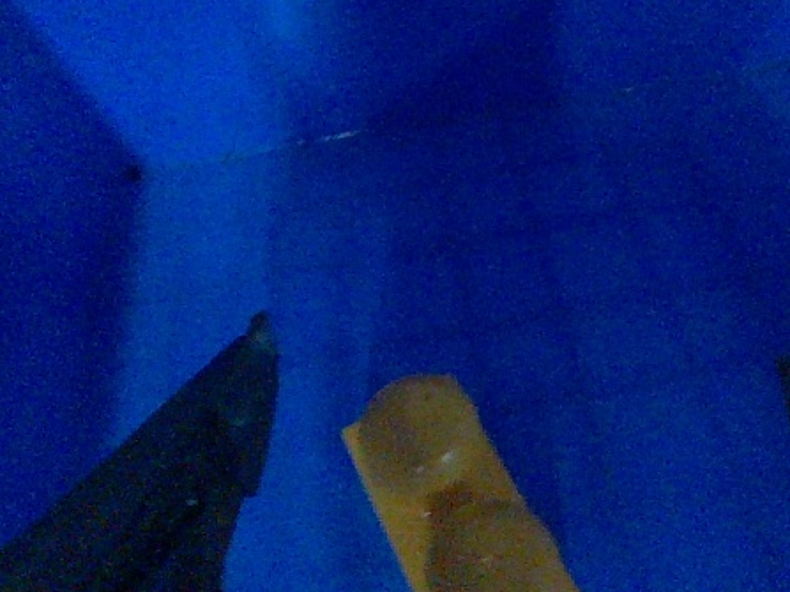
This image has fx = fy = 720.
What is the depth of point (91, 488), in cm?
7.0
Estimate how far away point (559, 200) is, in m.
0.26
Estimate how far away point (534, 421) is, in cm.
21.8
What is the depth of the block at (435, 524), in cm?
15.9
